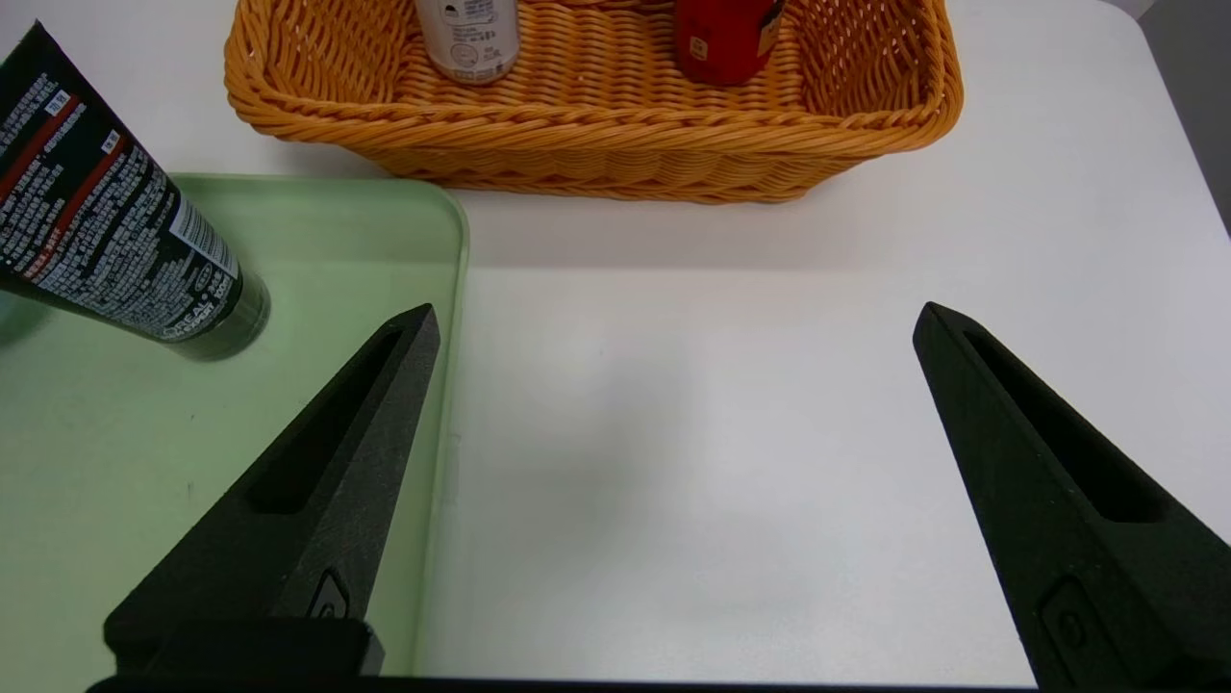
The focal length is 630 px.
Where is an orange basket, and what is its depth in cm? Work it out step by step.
Pixel: (596, 126)
Edge pixels: (229, 102), (964, 102)
Apparent span = 964 - 229 = 735 px
Physical span ≈ 29.0 cm
Distance = focal length × physical span / apparent span = 630 × 29.0 / 735 = 24.9 cm
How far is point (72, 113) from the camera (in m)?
0.198
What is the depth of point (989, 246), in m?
0.329
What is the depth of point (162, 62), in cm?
35.1
